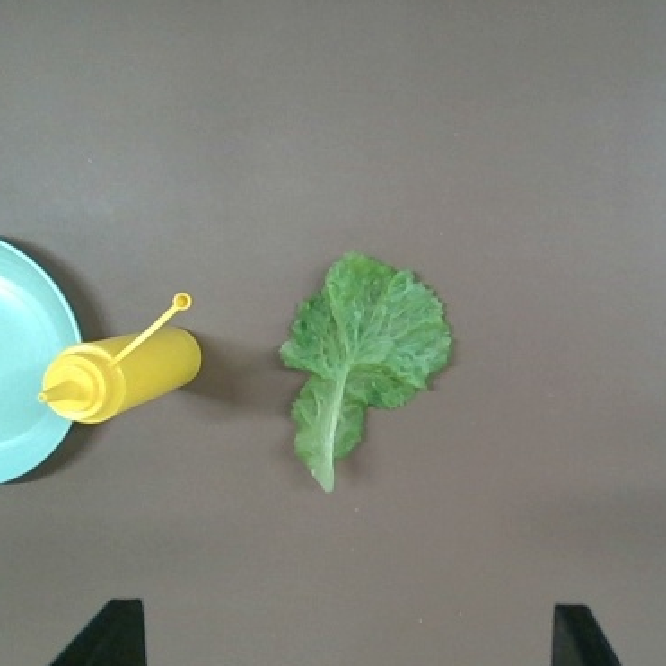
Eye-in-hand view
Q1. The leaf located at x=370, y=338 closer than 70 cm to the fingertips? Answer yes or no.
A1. yes

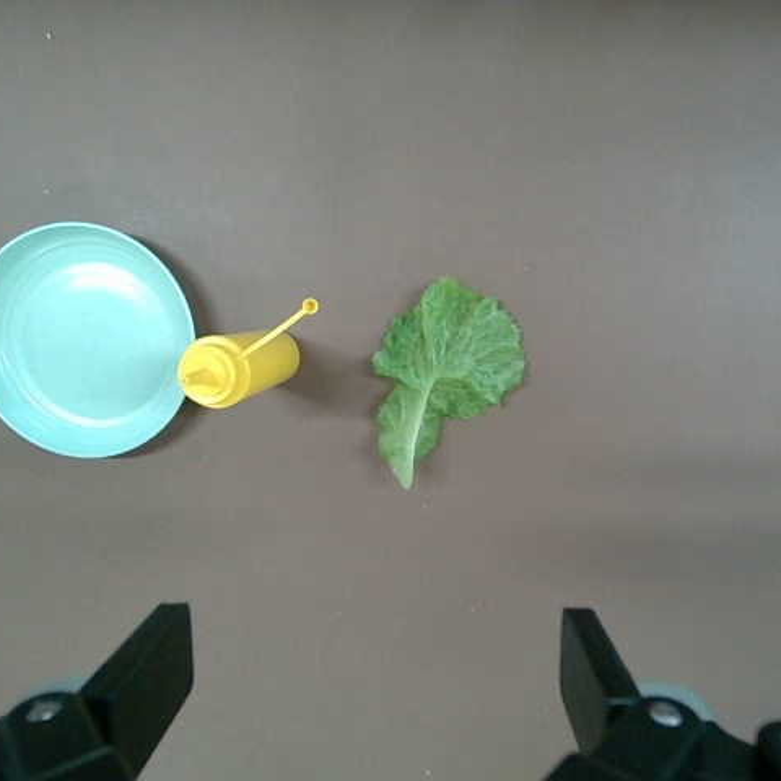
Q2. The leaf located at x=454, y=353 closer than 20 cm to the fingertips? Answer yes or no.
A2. no

